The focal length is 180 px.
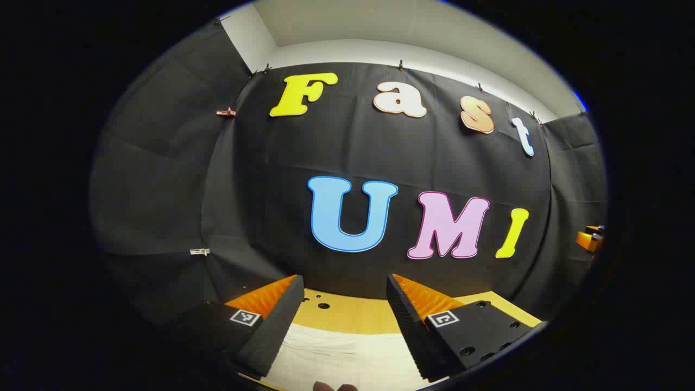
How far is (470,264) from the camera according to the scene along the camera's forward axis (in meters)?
0.585

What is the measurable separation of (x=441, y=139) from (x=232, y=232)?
3.516 feet

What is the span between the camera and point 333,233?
651 millimetres

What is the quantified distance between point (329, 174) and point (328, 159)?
6.6 centimetres

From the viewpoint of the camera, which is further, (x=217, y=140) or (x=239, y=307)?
(x=217, y=140)

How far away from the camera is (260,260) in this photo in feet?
2.398

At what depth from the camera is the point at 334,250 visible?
2.207 ft

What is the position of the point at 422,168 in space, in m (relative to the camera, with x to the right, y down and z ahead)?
(0.293, -0.128, 0.618)

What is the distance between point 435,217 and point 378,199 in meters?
0.240

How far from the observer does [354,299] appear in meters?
0.739

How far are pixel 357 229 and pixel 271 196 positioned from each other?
1.310 feet

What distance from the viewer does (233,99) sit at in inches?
30.22

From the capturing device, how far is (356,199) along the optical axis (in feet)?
2.096

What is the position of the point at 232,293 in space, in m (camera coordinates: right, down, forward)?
(-0.578, 0.549, 0.608)

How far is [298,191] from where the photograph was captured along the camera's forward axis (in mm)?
674

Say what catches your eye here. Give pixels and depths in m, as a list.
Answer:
- table (347, 317): 0.564 m
